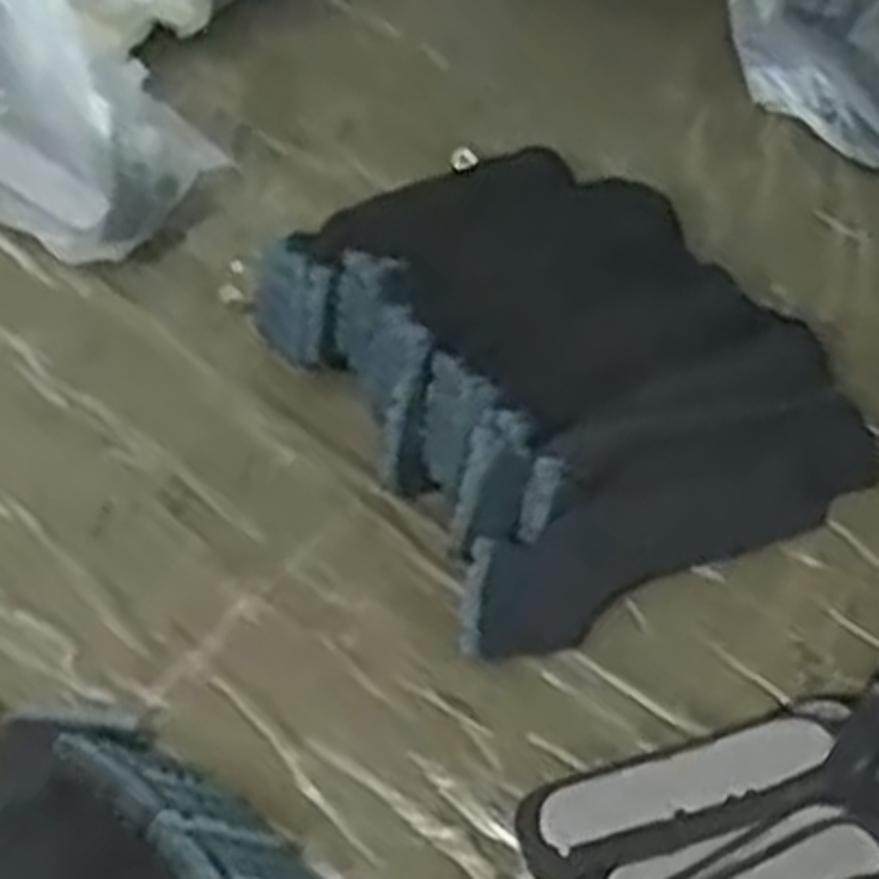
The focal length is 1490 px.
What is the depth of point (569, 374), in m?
0.489
